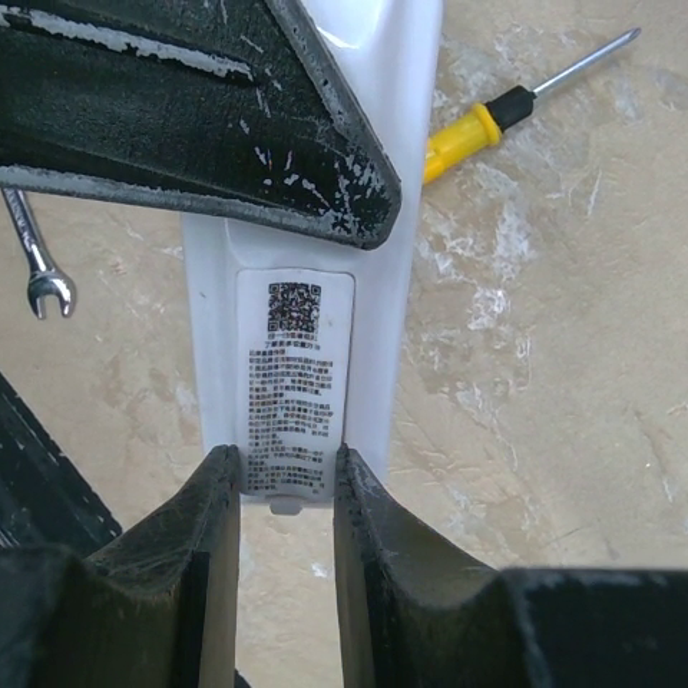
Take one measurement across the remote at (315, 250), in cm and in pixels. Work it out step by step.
True size ≈ 4.9 cm
Edges: (183, 235), (412, 262)
Size in the image = √((412 - 183)² + (262 - 235)²) = 231 px
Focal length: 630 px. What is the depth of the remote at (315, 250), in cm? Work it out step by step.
Distance from the camera = focal length · true size / size in the image = 630 · 4.9 / 231 = 13.4 cm
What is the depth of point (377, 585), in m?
0.075
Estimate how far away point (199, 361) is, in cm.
14.4
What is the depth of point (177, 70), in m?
0.096
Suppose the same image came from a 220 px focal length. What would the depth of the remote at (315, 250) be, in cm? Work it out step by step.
Distance from the camera = focal length · true size / size in the image = 220 · 4.9 / 231 = 4.7 cm
